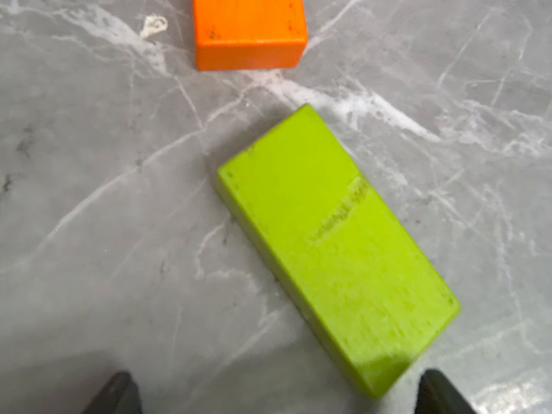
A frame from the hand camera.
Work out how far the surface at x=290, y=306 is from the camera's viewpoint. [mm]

approx. 115 mm

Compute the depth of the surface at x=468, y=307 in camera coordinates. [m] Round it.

approx. 0.12 m

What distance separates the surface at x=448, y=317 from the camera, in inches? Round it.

approx. 4 in

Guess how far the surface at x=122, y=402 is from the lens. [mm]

approx. 90 mm

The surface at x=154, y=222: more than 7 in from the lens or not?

no

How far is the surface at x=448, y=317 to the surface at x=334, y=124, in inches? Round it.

approx. 2 in

